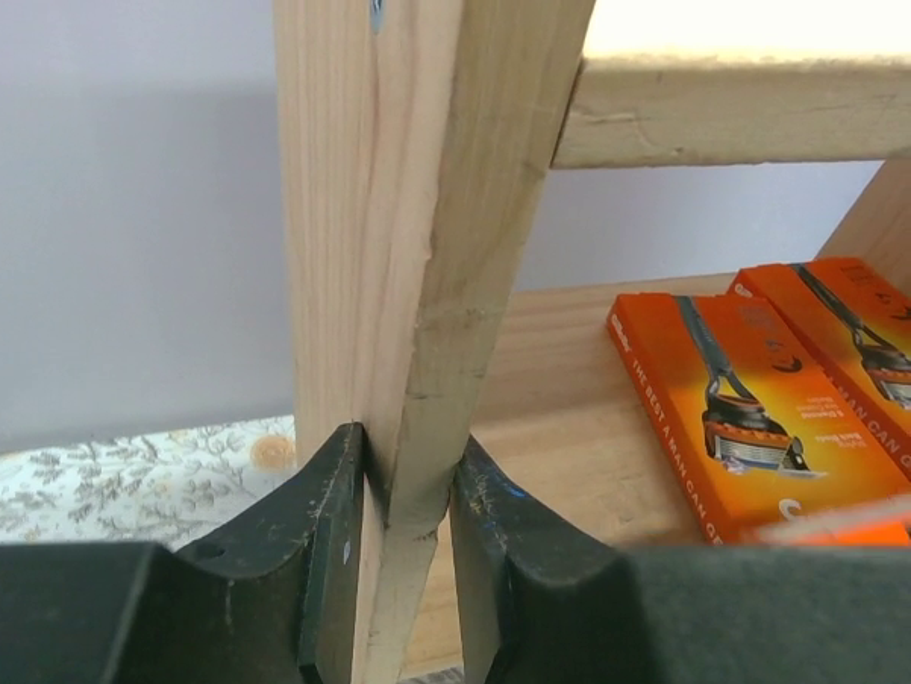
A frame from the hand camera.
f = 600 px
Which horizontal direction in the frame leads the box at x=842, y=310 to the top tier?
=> left
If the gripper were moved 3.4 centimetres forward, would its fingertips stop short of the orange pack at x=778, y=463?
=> yes
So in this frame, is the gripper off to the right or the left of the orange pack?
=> left
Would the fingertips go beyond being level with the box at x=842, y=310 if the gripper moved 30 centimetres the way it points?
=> yes
